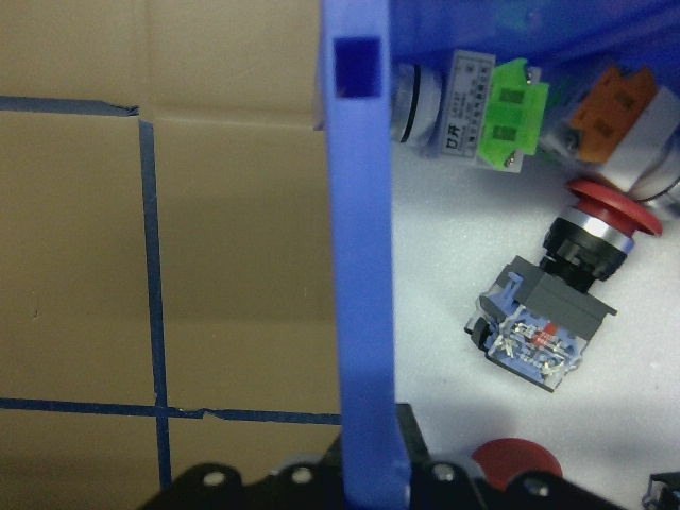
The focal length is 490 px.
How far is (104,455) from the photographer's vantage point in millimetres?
415

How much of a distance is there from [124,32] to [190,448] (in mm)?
325

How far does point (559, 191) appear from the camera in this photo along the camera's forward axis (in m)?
0.357

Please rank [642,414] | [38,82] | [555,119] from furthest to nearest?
[642,414] > [38,82] > [555,119]

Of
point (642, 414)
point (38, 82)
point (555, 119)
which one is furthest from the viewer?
point (642, 414)

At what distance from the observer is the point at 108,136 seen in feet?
1.149

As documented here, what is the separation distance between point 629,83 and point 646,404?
0.876ft

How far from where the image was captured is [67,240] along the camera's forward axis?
0.369 metres

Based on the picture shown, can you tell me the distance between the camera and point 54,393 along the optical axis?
1.313 feet

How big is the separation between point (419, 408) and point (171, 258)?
229 mm

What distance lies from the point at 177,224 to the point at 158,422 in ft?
0.554

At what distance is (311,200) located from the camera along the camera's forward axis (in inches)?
14.17

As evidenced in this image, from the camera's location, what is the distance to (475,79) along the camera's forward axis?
0.290m

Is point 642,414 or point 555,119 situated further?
point 642,414

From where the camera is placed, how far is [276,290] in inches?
14.85

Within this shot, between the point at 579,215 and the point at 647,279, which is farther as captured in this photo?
the point at 647,279

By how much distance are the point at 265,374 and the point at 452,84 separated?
0.842 ft

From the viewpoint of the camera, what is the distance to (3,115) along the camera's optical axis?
0.347 metres

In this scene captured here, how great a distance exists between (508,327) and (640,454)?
0.640ft

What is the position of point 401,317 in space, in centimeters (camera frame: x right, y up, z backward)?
(4.4, -4.9, -38.2)

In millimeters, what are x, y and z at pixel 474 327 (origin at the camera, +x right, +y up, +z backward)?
(98, -56, -371)

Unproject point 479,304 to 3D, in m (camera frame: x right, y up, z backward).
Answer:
(0.102, -0.038, -0.371)

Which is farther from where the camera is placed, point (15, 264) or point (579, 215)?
point (15, 264)
